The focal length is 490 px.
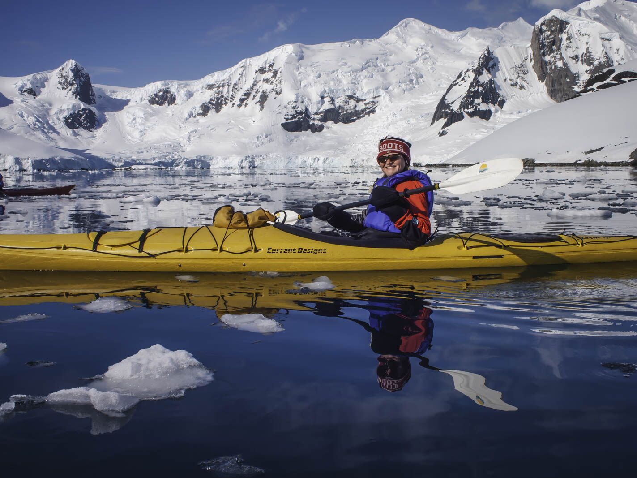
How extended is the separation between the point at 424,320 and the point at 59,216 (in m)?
8.60

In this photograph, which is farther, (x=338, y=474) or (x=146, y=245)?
(x=146, y=245)

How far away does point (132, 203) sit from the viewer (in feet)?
40.6

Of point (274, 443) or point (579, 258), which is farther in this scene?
point (579, 258)

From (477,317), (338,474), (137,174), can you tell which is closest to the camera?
(338,474)

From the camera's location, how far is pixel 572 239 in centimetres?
494

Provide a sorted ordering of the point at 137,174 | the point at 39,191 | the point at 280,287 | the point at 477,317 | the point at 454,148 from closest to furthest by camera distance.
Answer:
the point at 477,317, the point at 280,287, the point at 39,191, the point at 137,174, the point at 454,148

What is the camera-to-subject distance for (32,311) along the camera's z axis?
3.52 metres

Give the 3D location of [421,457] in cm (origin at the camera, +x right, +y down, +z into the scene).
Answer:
(35, 73, 164)

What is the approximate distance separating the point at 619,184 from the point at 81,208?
15646 millimetres

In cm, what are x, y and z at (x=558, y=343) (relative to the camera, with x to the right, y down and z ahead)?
(130, 57, 263)

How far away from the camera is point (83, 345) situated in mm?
2781

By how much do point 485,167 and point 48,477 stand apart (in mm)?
4735

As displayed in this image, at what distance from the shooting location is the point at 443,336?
2.79m

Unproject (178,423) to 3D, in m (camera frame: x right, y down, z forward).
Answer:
(-0.53, 0.70, 1.89)

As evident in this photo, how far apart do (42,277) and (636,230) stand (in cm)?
706

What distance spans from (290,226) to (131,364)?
2.77 meters

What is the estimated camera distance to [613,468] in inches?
60.9

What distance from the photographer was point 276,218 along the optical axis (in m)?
5.09

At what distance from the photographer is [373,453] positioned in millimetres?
1668

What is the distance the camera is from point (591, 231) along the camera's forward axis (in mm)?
6566

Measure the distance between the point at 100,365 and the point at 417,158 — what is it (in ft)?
219

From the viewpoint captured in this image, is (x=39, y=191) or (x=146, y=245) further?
(x=39, y=191)
